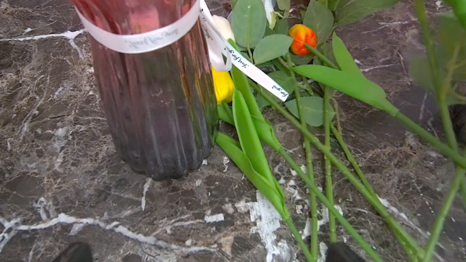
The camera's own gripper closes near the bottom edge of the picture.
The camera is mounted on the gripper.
Depth-wise, along the approach, the yellow tulip at 224,86 lies in front of the fingers by 19 centimetres.
